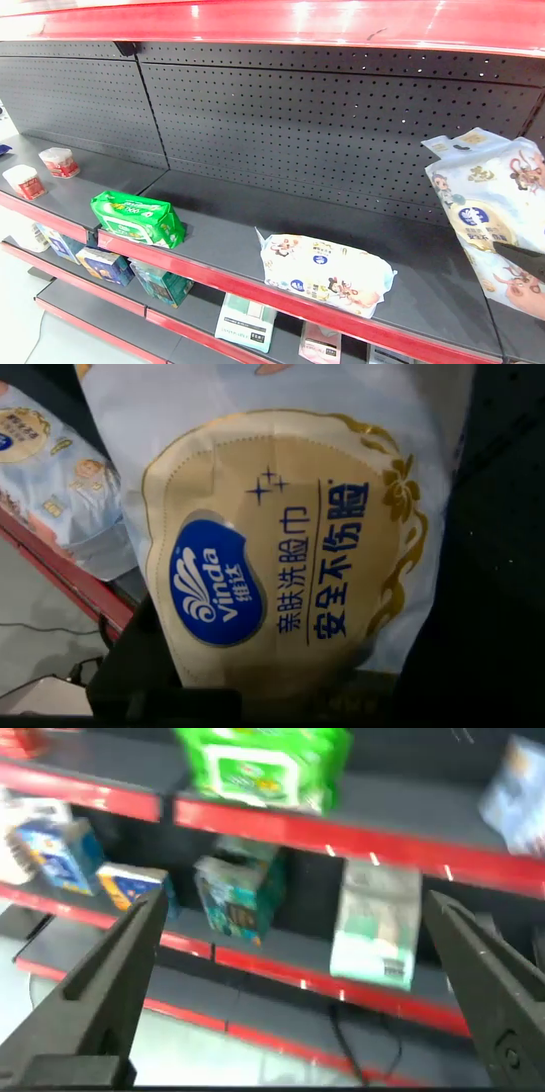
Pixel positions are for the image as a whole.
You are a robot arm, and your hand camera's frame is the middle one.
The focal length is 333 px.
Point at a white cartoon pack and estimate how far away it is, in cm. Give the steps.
Position in the image: (22, 455)
Endpoints: (1, 505), (67, 425)
Size in pixels = sqrt((67 - 1)^2 + (505 - 425)^2) = 104 px
Actual size ≈ 8.3 cm
Depth = focal length * actual size / size in pixels = 333 * 8.3 / 104 = 26.6 cm
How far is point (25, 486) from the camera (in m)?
0.244
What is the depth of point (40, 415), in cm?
27.5
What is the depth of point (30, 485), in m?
0.244
